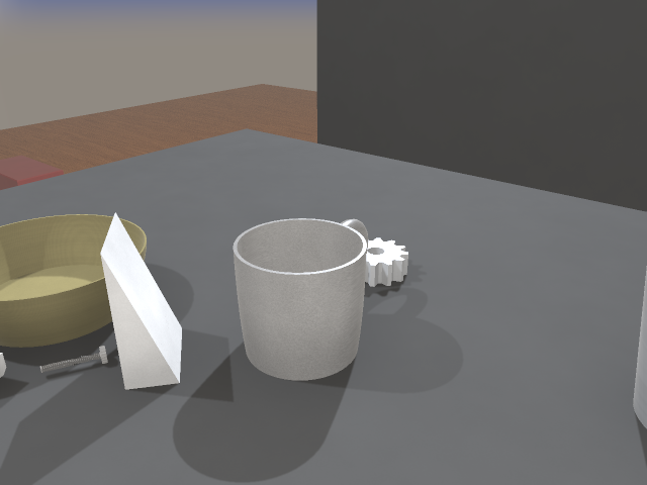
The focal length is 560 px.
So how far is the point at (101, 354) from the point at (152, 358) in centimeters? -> ~3.8 cm.
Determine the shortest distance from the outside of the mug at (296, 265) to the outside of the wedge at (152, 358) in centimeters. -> ~3.6 cm.
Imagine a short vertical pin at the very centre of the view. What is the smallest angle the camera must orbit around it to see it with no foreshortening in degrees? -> ~25 degrees.
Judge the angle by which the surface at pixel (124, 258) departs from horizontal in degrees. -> ~71 degrees.
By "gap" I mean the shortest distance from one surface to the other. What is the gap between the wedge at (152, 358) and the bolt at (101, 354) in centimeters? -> ~1.1 cm.
